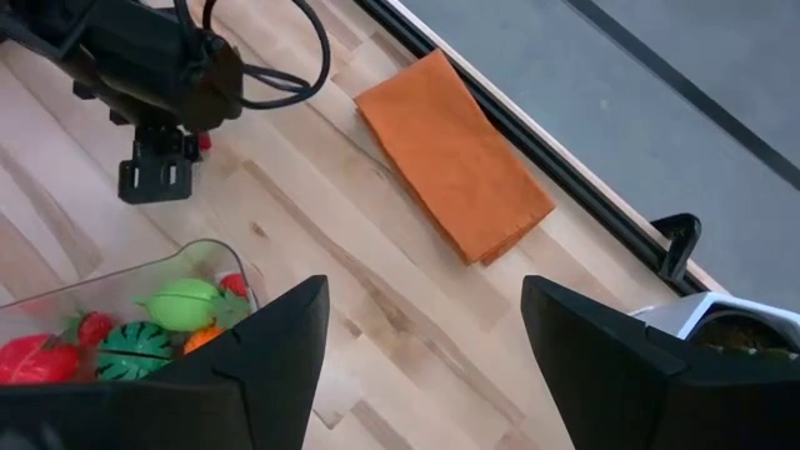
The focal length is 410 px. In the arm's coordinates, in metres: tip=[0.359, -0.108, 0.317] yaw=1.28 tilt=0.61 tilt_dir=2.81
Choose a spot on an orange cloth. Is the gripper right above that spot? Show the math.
Orange cloth: pixel (476, 191)
Spot straight below the gripper: (400, 318)
Offset right in the image ≈ 0.083 m
Offset up in the image ≈ 0.138 m
Image right, in the arm's axes = (cos(yaw), sin(yaw)) = (cos(1.28), sin(1.28)) = (0.287, 0.958)
Image up, in the arm's axes = (-sin(yaw), cos(yaw)) = (-0.958, 0.287)
Move = offset right × image right + offset up × image up = 0.083 × (0.287, 0.958) + 0.138 × (-0.958, 0.287) = (-0.108, 0.119) m
New position = tip + move = (0.359, -0.108) + (-0.108, 0.119) = (0.251, 0.011) m
Distance to move = √((-0.108)² + 0.119²) = 0.161 m
Lined up (within 0.02 m)? 0.161 ≥ 0.02, so no
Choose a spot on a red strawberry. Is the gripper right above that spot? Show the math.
Red strawberry: pixel (40, 360)
Spot straight below the gripper: (400, 318)
Offset right in the image ≈ -0.315 m
Offset up in the image ≈ -0.040 m
Image right, in the arm's axes = (cos(yaw), sin(yaw)) = (cos(1.28), sin(1.28)) = (0.287, 0.958)
Image up, in the arm's axes = (-sin(yaw), cos(yaw)) = (-0.958, 0.287)
Move = offset right × image right + offset up × image up = -0.315 × (0.287, 0.958) + (-0.040) × (-0.958, 0.287) = (-0.052, -0.313) m
New position = tip + move = (0.359, -0.108) + (-0.052, -0.313) = (0.307, -0.421) m
Distance to move = √((-0.052)² + (-0.313)²) = 0.317 m
Lined up (within 0.02 m)? 0.317 ≥ 0.02, so no
